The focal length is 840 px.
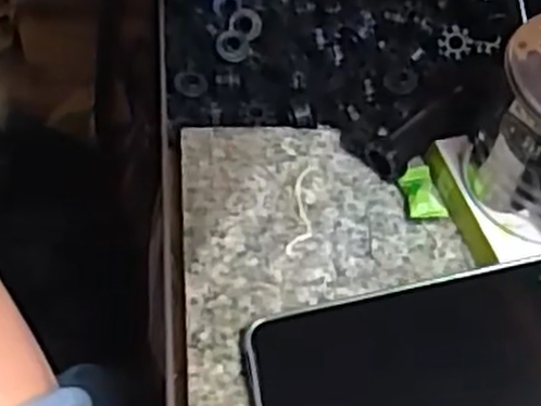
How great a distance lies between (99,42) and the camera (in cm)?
126.0

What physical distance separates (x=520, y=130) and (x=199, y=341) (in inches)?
6.50

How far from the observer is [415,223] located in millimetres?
417

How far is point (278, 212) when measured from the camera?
0.415m

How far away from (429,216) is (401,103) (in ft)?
0.219

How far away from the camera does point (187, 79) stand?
0.461 meters

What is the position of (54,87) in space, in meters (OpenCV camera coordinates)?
(-0.330, -0.180, 1.319)

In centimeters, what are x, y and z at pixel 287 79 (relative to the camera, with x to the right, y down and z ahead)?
(0.9, -6.8, 46.2)

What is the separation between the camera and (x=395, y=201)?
1.398 ft

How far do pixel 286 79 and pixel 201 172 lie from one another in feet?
0.255

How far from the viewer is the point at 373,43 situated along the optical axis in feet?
1.542

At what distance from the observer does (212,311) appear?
1.247ft

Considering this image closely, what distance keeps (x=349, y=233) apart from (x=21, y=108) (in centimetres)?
104.1

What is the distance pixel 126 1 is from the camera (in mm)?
1199

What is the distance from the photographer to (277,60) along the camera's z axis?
1.521 ft

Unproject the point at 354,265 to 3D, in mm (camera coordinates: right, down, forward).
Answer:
(40, 29, 401)
